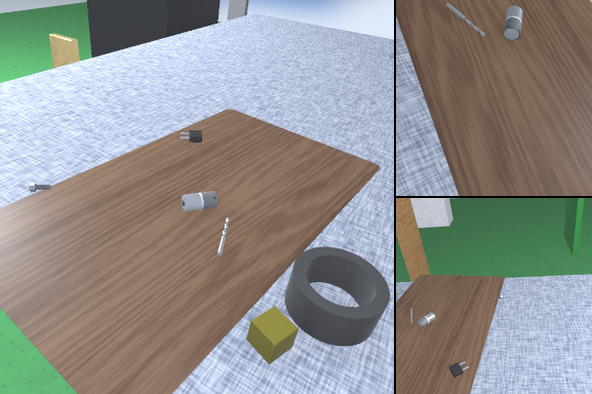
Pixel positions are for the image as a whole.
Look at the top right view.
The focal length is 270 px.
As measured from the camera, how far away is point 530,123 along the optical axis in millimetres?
356

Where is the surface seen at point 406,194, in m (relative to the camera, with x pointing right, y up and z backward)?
(-0.089, -0.099, -0.274)

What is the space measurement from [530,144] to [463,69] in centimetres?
13.4

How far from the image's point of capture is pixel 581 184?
332 millimetres

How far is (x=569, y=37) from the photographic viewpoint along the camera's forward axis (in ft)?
1.512

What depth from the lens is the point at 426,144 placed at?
305mm

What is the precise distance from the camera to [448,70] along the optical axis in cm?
36.0

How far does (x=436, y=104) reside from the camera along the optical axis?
13.03 inches

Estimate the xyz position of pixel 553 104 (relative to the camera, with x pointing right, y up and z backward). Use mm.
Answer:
(84, -10, -381)

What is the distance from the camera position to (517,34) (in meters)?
0.406

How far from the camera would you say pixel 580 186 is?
13.03 inches
